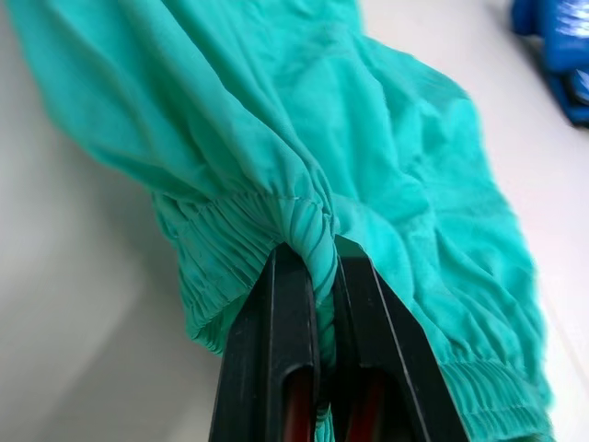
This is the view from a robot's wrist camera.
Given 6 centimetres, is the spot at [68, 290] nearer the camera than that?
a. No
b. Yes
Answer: a
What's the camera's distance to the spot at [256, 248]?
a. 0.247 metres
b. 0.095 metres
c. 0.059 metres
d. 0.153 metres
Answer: b
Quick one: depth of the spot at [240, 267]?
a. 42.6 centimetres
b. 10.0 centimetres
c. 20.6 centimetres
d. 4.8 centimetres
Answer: b
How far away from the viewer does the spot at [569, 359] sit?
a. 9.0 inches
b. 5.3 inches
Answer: a
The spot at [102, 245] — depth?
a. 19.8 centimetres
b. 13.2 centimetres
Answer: b
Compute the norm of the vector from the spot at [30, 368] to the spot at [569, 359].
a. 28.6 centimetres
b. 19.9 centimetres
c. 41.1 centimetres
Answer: a
